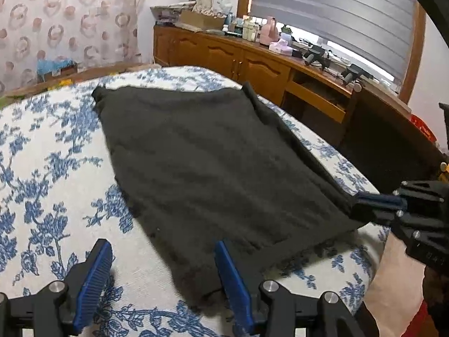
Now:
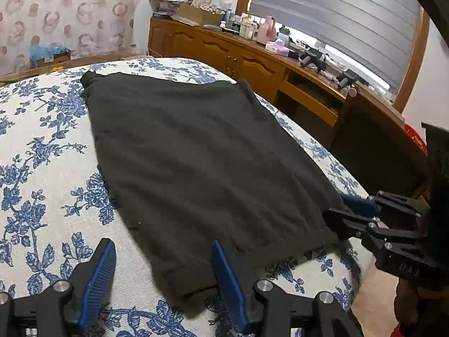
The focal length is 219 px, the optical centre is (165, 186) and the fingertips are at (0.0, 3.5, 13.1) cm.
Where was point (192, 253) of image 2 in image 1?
[207, 256]
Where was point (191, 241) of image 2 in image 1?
[206, 245]
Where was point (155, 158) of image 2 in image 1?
[168, 168]
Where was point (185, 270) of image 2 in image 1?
[202, 272]
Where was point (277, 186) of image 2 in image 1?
[286, 187]
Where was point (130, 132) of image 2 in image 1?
[143, 143]
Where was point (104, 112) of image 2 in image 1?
[117, 125]
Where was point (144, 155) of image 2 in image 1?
[157, 165]
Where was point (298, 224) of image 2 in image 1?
[308, 223]
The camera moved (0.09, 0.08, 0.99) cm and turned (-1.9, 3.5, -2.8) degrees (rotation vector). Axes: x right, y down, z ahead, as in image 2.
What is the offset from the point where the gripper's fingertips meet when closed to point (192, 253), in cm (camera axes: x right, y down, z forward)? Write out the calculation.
Same point in image 1: (207, 256)
Lens distortion: small
With the camera's turn undone = (207, 256) rotated by (1.9, -3.5, 2.8) degrees = (190, 249)
Parallax in y = 249 - 253 = -4 px, too small to triangulate
Depth ~ 12.4 cm
Right of the camera = (x - centre x) * depth / focal length = (192 - 165) * 12.4 / 219 = 1.5 cm
Down from the camera = (y - centre y) * depth / focal length = (253 - 186) * 12.4 / 219 = 3.8 cm
Offset = (right, down, depth) - fingertips = (1.5, 3.8, 12.4) - (0.0, 3.5, 13.1) = (1.5, 0.3, -0.7) cm
Would the fingertips close on that exact spot? yes
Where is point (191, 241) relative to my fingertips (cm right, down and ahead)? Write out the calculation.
Same point in image 1: (206, 245)
Lens distortion: small
With the camera's turn undone = (206, 245) rotated by (1.9, -3.5, 2.8) degrees = (189, 238)
Parallax in y = 238 - 241 = -3 px, too small to triangulate
Depth ~ 12.9 cm
Right of the camera = (x - centre x) * depth / focal length = (191 - 165) * 12.9 / 219 = 1.5 cm
Down from the camera = (y - centre y) * depth / focal length = (241 - 186) * 12.9 / 219 = 3.2 cm
Offset = (right, down, depth) - fingertips = (1.5, 3.2, 12.9) - (0.0, 3.5, 13.1) = (1.5, -0.3, -0.2) cm
Would the fingertips close on that exact spot? yes
